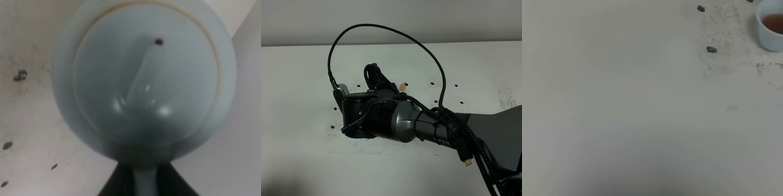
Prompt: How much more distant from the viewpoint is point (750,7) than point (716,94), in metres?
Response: approx. 0.073 metres

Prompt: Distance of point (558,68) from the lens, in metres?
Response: approx. 0.403 metres

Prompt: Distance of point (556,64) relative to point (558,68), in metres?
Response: approx. 0.006 metres

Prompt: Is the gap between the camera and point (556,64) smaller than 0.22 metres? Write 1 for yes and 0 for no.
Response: 0

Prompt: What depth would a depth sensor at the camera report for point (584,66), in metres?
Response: approx. 0.406 metres

